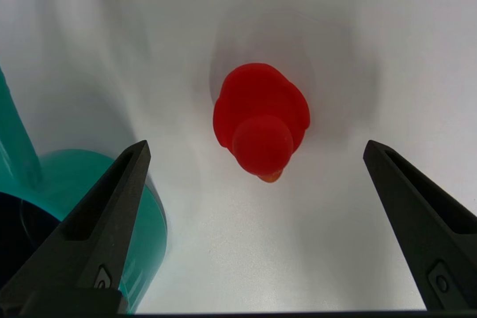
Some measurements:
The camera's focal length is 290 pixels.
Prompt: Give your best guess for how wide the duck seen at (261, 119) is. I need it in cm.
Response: 4.5 cm

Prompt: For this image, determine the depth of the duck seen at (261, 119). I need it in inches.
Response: 4.8 in

